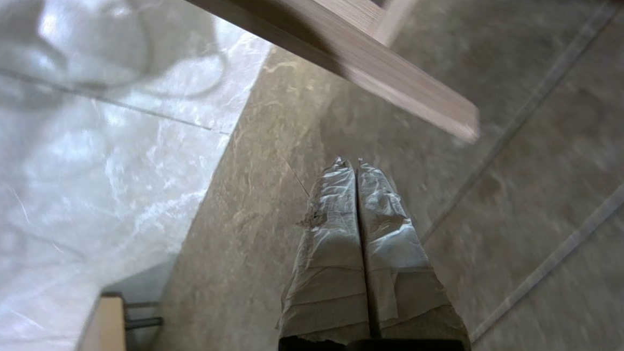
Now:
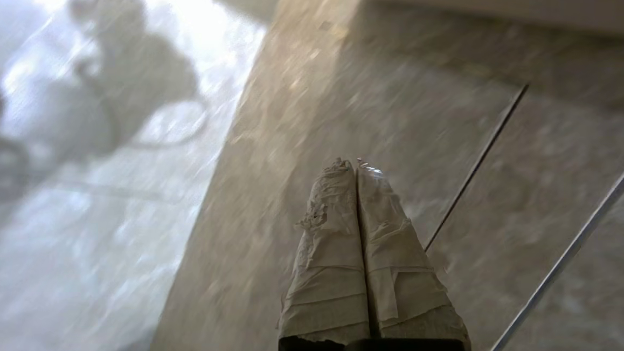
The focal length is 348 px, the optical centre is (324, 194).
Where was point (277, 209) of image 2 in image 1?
[312, 138]
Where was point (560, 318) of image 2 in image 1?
[620, 245]
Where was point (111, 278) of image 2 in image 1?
[140, 198]
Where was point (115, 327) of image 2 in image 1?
[141, 247]
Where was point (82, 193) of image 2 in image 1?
[118, 107]
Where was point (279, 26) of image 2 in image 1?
out of view
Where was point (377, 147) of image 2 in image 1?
[431, 71]
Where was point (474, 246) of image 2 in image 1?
[530, 172]
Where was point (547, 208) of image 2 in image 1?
[623, 132]
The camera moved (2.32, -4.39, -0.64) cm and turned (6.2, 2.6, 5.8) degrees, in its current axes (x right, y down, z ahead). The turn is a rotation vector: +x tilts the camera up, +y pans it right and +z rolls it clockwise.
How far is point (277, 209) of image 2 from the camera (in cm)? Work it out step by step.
Same point in image 1: (312, 138)
Lens distortion: small
Without the rotation = (312, 138) rotated by (-6.2, -2.6, -5.8) degrees = (293, 178)
Disparity in y = 178 - 209 = -31 px
Pixels from centre = 178 - 194 = -16 px
Depth = (focal length × move down - pixels from centre × move ahead) / disparity = (348 × (-4.39) - (-16) × (-0.64)) / (-31) = (-1527.72 - 10.24) / (-31) = -1537.96 / (-31) = 49.6 cm
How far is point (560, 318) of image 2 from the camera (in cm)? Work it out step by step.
Same point in image 1: (620, 245)
Lens distortion: small
Without the rotation = (620, 245) rotated by (-6.2, -2.6, -5.8) degrees = (604, 252)
Disparity in y = 252 - 318 = -66 px
Pixels from centre = 252 - 194 = 58 px
Depth = (focal length × move down - pixels from centre × move ahead) / disparity = (348 × (-4.39) - 58 × (-0.64)) / (-66) = (-1527.72 - (-37.12)) / (-66) = -1490.6 / (-66) = 22.6 cm
